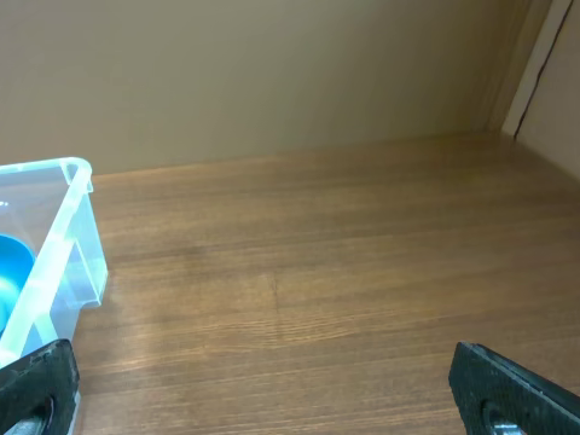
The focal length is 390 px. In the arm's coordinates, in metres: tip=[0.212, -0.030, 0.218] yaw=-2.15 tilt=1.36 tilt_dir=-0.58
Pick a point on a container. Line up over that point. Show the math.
Container: at (17, 204)
Spot straight below the gripper: below the picture
Error right in the picture: about -0.280 m
Error up in the picture: about 0.285 m
Picture right, in the arm's axes = (cos(yaw), sin(yaw)) = (cos(-2.15), sin(-2.15)) = (-0.547, -0.837)
Picture up, in the arm's axes = (-sin(yaw), cos(yaw)) = (0.837, -0.547)
Move = error right * picture right + error up * picture up = -0.280 * (-0.547, -0.837) + 0.285 * (0.837, -0.547) = (0.392, 0.078) m
Goal = tip + move = (0.212, -0.030) + (0.392, 0.078) = (0.604, 0.048) m
Distance to move = sqrt(0.392^2 + 0.078^2) = 0.400 m
Lined up already (within 0.02 m)? 0.400 >= 0.02, so no
